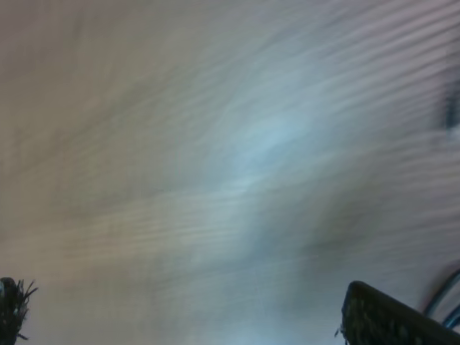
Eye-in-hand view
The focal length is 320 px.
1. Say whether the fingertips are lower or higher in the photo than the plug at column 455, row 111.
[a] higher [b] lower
[b] lower
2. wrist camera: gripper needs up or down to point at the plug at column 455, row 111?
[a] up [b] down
[a] up
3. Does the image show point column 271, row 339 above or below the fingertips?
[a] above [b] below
[b] below
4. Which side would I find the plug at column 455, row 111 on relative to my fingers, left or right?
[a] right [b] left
[a] right
